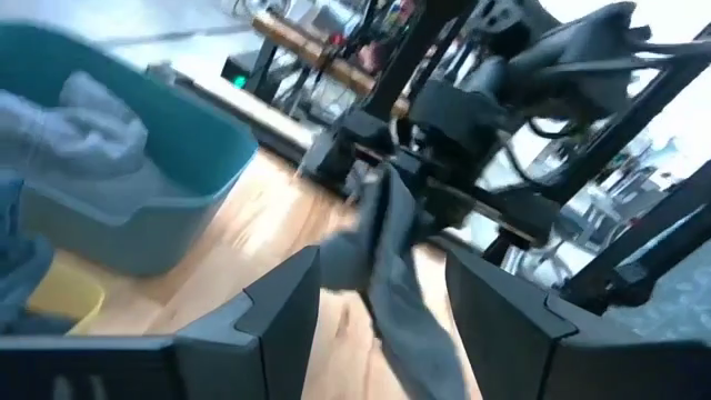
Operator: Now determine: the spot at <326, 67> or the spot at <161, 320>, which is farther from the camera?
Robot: the spot at <326, 67>
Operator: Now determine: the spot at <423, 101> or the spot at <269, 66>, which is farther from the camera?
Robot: the spot at <269, 66>
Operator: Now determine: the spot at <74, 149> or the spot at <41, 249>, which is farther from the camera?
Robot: the spot at <74, 149>
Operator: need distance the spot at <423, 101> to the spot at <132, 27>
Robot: 329.3 cm
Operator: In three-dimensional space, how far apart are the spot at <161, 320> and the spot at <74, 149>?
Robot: 17.2 cm
